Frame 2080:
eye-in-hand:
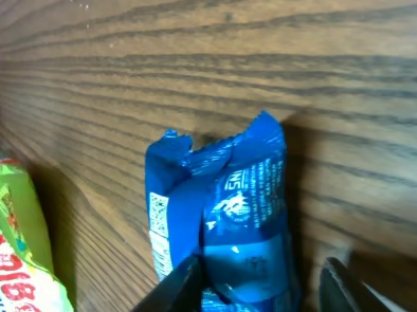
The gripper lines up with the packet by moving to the left.
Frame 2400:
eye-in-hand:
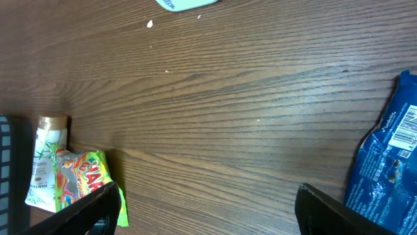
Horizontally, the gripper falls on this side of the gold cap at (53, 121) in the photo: right
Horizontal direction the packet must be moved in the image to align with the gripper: left.
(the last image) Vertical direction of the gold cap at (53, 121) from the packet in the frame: up
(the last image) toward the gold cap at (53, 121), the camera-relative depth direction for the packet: farther
